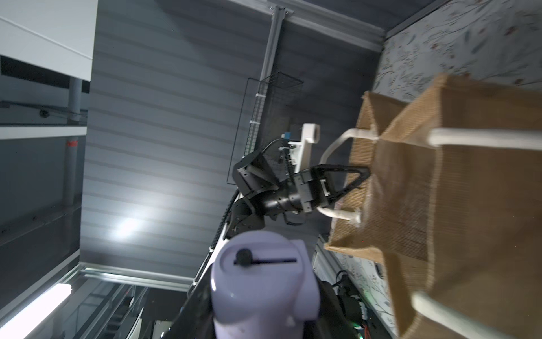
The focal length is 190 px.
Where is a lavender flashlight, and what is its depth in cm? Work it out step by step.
Location: (258, 281)
Edge pixels: (209, 284), (318, 284)
Size in the image = 318 - 209 = 109 px
Actual size ≈ 3.8 cm
Depth = focal length * actual size / size in the image = 190 * 3.8 / 109 = 6.6 cm
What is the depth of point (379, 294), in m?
0.472
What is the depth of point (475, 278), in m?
0.166
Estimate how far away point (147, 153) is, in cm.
66.2
